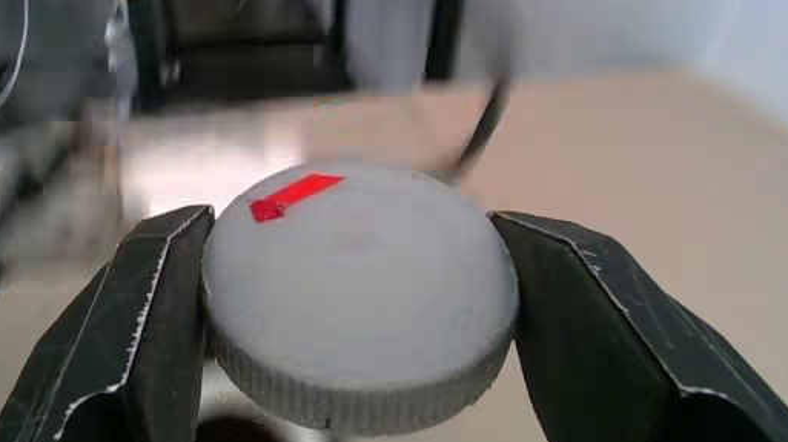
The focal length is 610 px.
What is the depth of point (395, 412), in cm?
7.6
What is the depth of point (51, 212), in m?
0.272
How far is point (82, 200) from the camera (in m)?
0.274
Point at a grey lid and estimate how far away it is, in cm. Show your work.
Position in the image: (363, 309)
Edge pixels: (206, 299), (516, 299)
Span in the image = 516 − 206 = 310 px
Physical span ≈ 4.4 cm
Depth = focal length × physical span / span in the image = 610 × 4.4 / 310 = 8.7 cm
